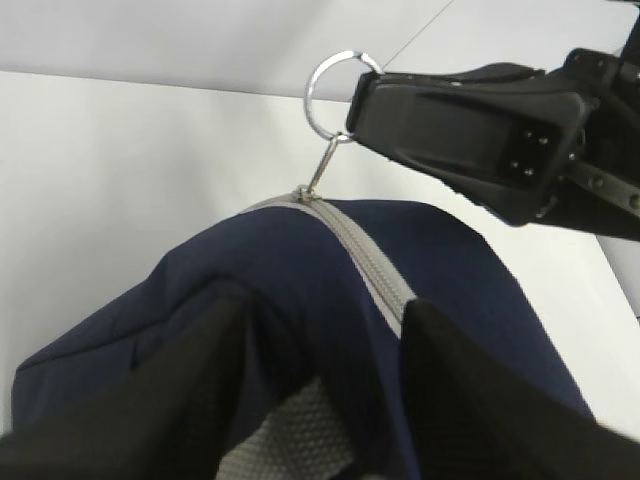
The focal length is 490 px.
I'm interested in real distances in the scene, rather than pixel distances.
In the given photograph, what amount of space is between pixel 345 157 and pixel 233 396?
0.390 m

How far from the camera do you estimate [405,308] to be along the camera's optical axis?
11.6 cm

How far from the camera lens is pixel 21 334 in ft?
0.889

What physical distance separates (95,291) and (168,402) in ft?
0.844

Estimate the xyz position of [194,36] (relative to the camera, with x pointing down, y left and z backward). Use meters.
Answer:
(-0.136, 0.091, -0.360)

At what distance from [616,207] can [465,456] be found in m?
0.117

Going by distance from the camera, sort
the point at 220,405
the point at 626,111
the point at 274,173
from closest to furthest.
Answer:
the point at 220,405 → the point at 626,111 → the point at 274,173

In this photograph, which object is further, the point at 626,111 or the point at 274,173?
the point at 274,173

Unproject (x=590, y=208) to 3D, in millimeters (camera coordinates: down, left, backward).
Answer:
(-5, -89, -164)

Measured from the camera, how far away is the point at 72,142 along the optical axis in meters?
0.332

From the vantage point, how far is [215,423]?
0.093 meters

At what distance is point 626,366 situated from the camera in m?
0.608

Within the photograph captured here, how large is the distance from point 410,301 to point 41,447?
80 mm

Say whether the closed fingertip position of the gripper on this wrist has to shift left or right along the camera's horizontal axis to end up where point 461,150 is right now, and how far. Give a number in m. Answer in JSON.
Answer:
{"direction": "right", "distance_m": 0.043}

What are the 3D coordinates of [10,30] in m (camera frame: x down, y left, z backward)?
(-0.119, 0.190, -0.305)

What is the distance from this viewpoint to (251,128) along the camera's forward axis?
0.428m

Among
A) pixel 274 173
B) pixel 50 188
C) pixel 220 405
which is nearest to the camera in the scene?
pixel 220 405

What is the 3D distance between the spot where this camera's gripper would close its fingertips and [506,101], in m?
0.095

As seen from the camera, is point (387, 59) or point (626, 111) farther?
point (387, 59)

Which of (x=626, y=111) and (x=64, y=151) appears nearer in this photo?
(x=626, y=111)

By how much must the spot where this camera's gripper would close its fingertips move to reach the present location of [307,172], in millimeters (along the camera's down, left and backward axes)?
(-78, 14, -323)

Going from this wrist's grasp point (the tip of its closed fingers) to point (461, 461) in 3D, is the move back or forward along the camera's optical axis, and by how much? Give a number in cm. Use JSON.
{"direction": "back", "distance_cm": 4.2}

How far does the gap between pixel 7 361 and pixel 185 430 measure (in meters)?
0.244

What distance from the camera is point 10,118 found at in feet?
1.037

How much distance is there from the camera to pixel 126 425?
64 millimetres

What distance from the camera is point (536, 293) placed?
0.566 meters

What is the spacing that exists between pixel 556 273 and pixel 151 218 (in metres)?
0.491
